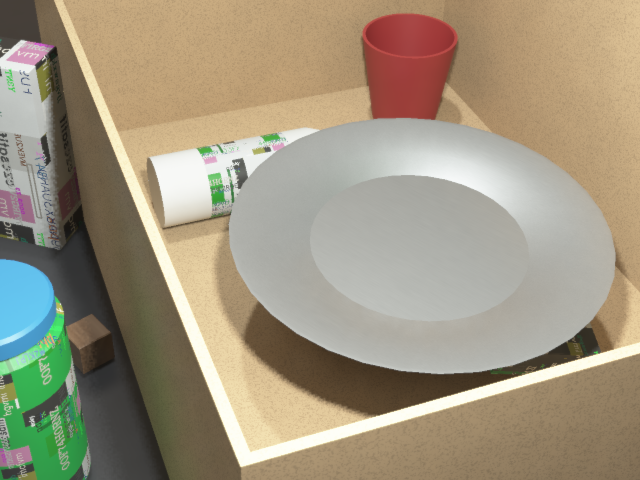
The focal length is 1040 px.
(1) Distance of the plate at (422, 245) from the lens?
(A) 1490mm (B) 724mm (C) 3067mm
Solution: B
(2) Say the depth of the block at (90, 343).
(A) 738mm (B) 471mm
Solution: A
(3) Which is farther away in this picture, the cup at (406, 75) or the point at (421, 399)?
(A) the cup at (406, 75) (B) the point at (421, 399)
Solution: A
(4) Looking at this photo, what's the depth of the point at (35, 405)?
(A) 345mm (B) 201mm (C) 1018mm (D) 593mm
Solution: D
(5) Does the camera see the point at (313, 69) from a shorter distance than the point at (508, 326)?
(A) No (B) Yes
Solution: A
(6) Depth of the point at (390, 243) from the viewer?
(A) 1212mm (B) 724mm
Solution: B
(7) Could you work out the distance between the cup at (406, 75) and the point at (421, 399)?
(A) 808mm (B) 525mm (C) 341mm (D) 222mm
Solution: C
